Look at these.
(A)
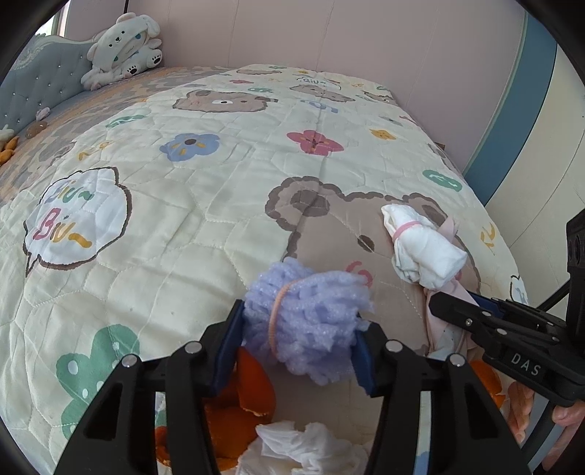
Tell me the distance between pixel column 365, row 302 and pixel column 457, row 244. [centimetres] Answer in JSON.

{"result_cm": 18.5}

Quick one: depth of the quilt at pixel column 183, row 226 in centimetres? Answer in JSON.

{"result_cm": 16.0}

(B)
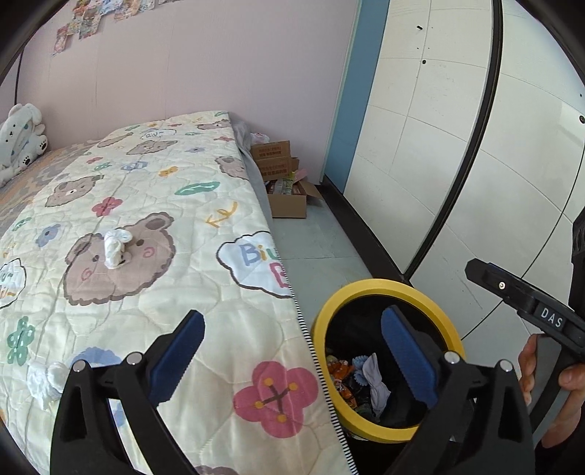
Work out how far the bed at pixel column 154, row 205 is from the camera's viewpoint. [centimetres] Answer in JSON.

{"result_cm": 40.3}

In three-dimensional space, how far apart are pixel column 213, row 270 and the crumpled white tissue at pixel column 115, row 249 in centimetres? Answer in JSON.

{"result_cm": 15.1}

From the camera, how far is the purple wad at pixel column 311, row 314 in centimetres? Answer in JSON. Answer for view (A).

{"result_cm": 9.1}

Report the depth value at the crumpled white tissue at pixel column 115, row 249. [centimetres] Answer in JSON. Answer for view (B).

{"result_cm": 24.3}

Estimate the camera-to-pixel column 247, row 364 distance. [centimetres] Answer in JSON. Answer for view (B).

{"result_cm": 20.8}

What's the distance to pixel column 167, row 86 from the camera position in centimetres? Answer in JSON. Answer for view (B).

{"result_cm": 103.1}

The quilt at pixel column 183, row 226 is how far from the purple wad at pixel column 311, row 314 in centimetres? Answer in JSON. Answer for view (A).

{"result_cm": 12.3}

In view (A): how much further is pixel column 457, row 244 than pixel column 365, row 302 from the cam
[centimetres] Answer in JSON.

{"result_cm": 10.3}

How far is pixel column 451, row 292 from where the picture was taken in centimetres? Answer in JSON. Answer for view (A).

{"result_cm": 13.8}

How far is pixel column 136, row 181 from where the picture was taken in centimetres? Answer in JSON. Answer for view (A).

{"result_cm": 18.4}

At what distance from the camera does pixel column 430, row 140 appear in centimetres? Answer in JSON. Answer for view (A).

{"result_cm": 53.0}

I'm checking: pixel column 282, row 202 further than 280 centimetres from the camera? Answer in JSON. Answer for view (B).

{"result": false}

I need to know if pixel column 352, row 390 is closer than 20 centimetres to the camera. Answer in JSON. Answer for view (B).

{"result": false}

